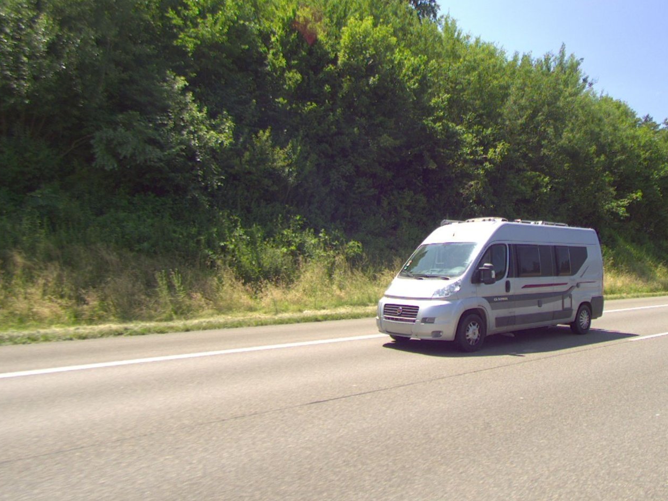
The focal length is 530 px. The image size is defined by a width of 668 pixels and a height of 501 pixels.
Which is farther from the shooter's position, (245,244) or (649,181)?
(649,181)

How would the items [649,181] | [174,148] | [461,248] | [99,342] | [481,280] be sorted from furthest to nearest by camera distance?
[649,181], [174,148], [461,248], [99,342], [481,280]

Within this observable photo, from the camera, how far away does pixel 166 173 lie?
19917mm

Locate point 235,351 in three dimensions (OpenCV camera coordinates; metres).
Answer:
(-1.70, 1.69, 9.38)

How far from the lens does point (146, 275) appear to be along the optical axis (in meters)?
16.6

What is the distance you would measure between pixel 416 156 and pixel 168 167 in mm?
14383

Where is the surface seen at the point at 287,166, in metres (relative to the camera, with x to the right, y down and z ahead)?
(-2.02, -3.53, 23.66)

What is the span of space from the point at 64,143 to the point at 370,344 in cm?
1575

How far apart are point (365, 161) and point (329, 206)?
3369 mm

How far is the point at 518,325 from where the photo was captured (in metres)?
10.2

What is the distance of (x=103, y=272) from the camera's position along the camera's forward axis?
636 inches

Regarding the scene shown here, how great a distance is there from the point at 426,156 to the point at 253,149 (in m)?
9.43

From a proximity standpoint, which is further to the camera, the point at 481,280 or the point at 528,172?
the point at 528,172

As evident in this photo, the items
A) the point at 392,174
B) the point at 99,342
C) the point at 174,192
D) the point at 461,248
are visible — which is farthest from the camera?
the point at 392,174

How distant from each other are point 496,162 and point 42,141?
2455cm

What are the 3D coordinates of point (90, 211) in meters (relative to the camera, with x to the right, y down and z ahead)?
(-7.70, -1.17, 17.65)

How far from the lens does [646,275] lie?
115 ft

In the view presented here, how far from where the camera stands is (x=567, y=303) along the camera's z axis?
36.7ft

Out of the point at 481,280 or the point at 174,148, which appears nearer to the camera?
the point at 481,280

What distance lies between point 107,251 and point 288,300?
5.54m

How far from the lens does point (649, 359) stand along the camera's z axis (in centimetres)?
819

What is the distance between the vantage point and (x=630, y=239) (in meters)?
43.4

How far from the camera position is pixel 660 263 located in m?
39.6
